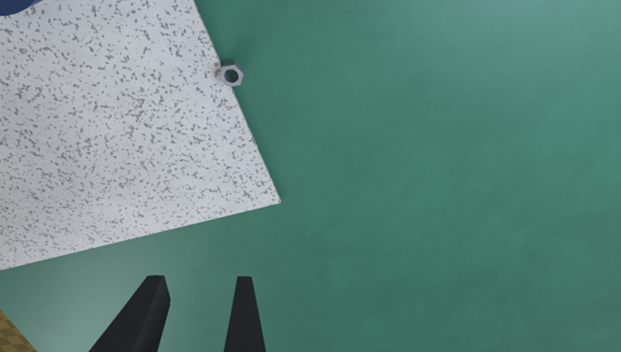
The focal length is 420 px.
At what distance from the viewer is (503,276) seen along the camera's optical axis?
14.84 inches

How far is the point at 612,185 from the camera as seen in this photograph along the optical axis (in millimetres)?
316

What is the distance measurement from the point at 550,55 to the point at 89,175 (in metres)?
0.316

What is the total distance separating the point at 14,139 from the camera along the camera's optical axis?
27.7 centimetres

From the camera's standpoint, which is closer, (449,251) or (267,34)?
(267,34)

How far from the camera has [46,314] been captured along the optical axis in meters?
0.395

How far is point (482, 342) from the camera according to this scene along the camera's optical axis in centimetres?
44.0

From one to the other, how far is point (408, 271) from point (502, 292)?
0.322 ft

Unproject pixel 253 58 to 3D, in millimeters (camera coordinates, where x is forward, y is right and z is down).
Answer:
(251, -34, -71)

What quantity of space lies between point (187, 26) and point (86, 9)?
5.5 cm

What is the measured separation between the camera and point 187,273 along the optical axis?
365mm

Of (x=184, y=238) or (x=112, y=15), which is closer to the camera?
(x=112, y=15)

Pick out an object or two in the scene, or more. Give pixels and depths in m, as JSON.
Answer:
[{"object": "nut", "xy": [228, 79], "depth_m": 0.252}]

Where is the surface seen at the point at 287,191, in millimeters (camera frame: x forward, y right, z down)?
(313, -17, 12)

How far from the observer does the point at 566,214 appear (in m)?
0.333

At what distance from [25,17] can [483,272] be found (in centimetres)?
38.7

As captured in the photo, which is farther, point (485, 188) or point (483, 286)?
point (483, 286)

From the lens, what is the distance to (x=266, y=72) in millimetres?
256
